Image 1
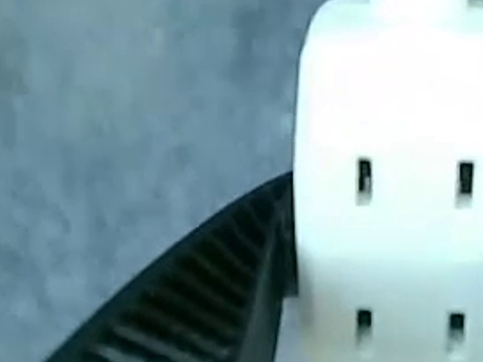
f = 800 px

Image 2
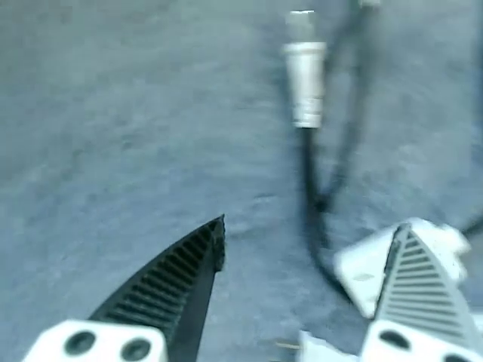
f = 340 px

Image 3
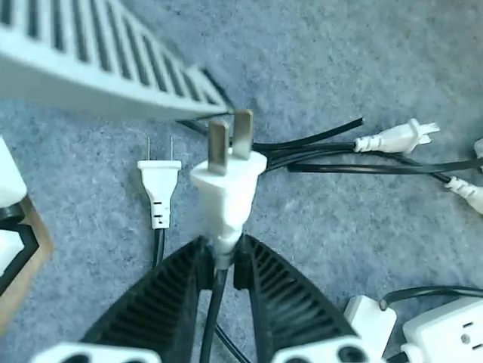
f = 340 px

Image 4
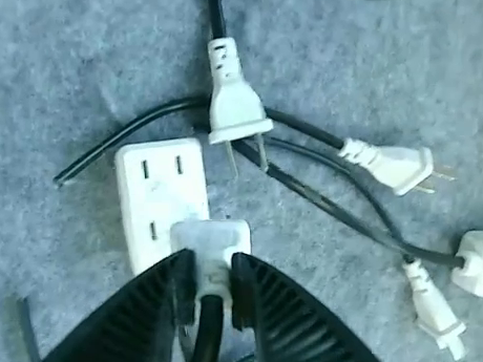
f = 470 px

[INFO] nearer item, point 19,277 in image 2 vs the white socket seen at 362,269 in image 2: the white socket seen at 362,269 in image 2
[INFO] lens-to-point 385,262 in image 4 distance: 22.7 cm
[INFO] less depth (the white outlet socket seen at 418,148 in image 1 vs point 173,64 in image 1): the white outlet socket seen at 418,148 in image 1
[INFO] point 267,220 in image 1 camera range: 11.9 cm
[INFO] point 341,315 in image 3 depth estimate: 8.7 cm
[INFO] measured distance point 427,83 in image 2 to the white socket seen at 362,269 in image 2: 9.7 cm
